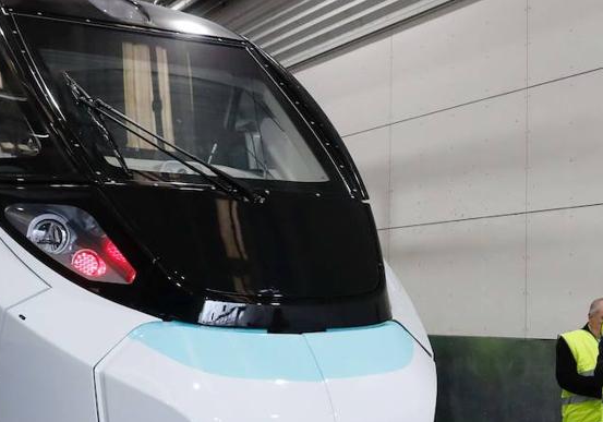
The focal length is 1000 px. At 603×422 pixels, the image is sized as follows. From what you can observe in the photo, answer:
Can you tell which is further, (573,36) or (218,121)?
(573,36)

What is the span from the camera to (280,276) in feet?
12.6

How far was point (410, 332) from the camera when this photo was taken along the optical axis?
4130mm

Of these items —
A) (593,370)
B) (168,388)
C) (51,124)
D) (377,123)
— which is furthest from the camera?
(377,123)

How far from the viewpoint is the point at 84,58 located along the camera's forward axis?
452 cm

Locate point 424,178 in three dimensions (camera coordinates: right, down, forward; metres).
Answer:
(1.19, -0.31, 9.57)

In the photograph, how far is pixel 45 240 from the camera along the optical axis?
3.77 metres

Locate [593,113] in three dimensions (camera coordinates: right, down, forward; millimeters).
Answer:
(2264, -754, 7621)

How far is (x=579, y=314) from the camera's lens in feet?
25.1

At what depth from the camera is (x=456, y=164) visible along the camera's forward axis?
9.14 m

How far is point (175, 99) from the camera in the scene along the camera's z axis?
461 centimetres

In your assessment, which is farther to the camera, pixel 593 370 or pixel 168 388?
pixel 593 370

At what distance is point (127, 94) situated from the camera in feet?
14.6

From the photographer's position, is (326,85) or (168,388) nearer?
(168,388)

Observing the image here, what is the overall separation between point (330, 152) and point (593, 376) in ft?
5.50

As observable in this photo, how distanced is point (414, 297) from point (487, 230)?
1.35m

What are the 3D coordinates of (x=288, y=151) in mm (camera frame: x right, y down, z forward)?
(-56, -275, 4664)

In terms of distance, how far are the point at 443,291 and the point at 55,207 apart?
5.93m

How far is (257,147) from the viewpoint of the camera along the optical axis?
4.64m

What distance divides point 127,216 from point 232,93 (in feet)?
4.01

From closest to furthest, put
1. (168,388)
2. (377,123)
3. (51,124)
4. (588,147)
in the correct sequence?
1. (168,388)
2. (51,124)
3. (588,147)
4. (377,123)

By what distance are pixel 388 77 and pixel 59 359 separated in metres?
7.12

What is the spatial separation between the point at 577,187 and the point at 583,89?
76 cm
